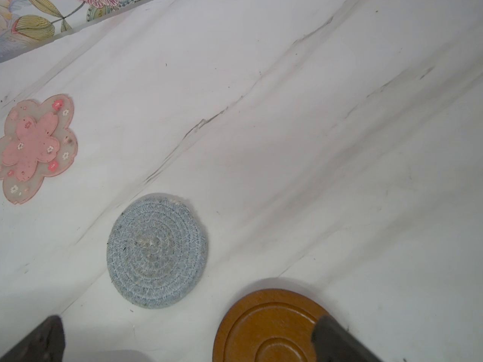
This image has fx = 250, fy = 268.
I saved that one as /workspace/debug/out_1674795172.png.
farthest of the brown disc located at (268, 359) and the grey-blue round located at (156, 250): grey-blue round
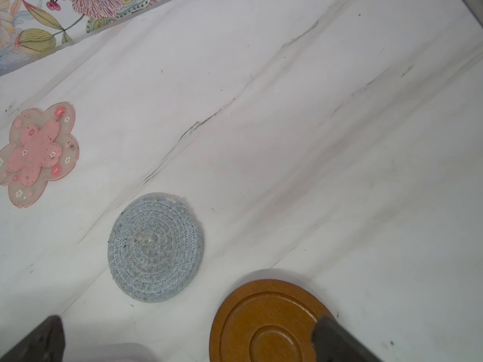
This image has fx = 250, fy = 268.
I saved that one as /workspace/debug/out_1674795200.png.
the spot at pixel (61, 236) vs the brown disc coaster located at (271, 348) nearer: brown disc coaster located at (271, 348)
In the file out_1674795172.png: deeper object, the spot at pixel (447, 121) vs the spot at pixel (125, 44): spot at pixel (125, 44)
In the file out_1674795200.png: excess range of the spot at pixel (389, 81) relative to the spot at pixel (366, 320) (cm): 6.6
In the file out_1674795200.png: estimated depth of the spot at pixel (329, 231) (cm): 25.1
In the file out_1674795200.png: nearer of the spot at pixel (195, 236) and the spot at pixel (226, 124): spot at pixel (195, 236)
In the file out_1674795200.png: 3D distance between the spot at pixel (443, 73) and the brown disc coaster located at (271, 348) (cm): 28.5
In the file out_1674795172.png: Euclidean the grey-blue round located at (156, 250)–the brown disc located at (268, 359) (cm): 13.1
